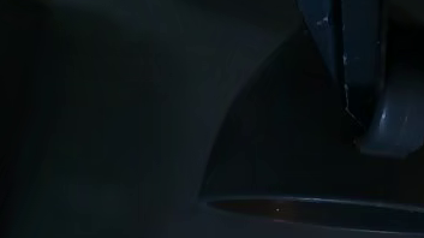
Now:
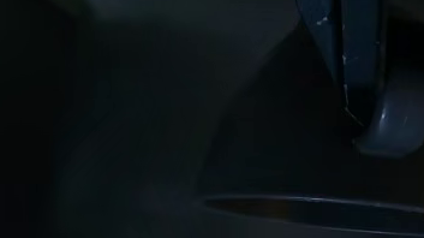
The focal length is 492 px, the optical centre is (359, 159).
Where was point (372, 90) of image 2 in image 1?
on the gripper
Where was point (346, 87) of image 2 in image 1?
on the gripper
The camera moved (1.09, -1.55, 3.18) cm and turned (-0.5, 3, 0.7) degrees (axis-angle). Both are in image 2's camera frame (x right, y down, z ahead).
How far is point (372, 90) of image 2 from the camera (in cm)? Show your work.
Match in image 1: it moves with the camera, so can't triangulate
Depth: about 8.0 cm
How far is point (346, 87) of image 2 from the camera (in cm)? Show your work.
Match in image 1: it moves with the camera, so can't triangulate
Depth: about 7.9 cm
